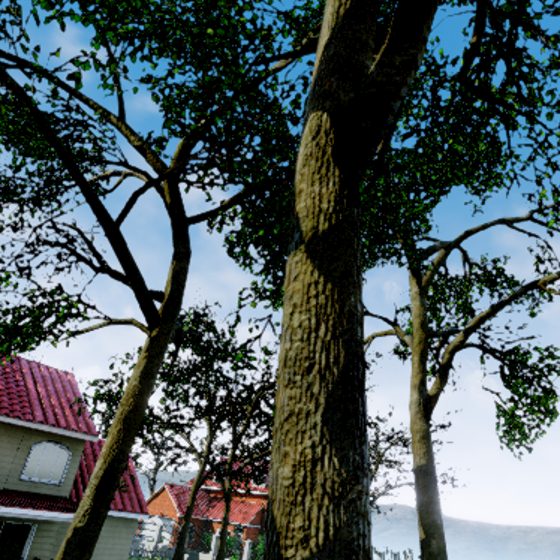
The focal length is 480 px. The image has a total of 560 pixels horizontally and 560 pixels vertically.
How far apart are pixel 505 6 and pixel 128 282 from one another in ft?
39.6

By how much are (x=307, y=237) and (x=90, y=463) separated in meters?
26.6

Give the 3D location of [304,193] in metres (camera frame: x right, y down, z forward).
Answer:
(0.26, -0.88, 4.78)

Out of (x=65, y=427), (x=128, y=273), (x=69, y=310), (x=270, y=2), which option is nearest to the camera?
(x=270, y=2)

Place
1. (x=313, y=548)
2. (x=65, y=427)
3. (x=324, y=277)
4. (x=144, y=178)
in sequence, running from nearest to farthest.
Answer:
(x=313, y=548) → (x=324, y=277) → (x=144, y=178) → (x=65, y=427)

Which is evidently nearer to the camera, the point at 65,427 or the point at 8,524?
the point at 8,524

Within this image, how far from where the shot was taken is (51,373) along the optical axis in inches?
1052

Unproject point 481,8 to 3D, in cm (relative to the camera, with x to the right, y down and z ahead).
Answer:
(314, -424, 706)

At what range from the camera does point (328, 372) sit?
13.2 feet

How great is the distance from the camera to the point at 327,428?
12.6ft

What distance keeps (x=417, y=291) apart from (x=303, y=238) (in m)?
22.1

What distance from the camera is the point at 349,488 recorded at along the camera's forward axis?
3.74 meters

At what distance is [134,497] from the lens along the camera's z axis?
27008 millimetres

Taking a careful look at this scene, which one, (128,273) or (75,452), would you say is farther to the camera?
(75,452)

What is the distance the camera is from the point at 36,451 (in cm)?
2241

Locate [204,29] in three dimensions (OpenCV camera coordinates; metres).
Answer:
(-1.63, -5.45, 10.02)

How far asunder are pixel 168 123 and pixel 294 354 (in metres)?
7.51

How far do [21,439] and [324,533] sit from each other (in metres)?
22.3

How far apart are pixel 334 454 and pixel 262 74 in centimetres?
768

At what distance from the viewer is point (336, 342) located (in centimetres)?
409

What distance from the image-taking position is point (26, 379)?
24544 millimetres

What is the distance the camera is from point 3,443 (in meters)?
21.4

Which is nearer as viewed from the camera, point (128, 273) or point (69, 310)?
point (128, 273)
